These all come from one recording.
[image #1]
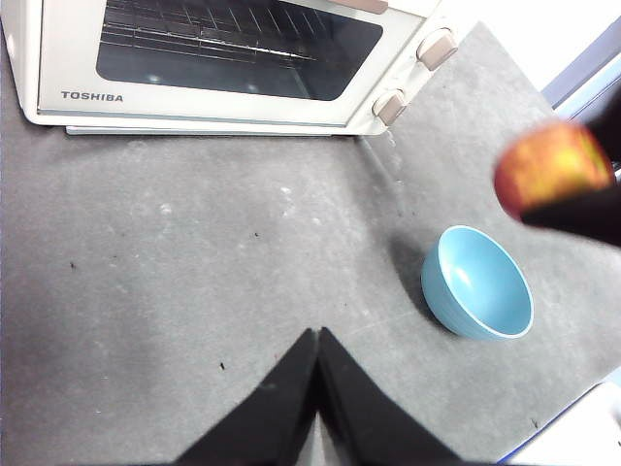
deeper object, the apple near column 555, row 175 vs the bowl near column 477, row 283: bowl
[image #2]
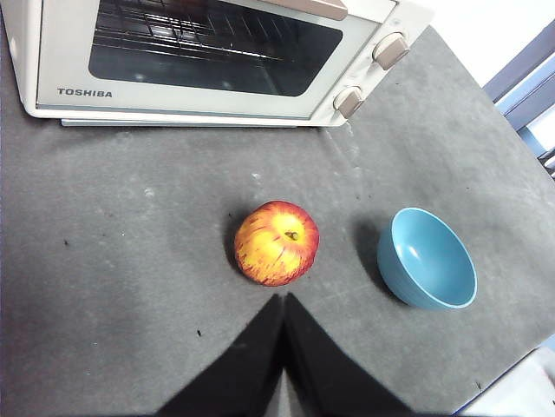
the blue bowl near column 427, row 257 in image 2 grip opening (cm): 11
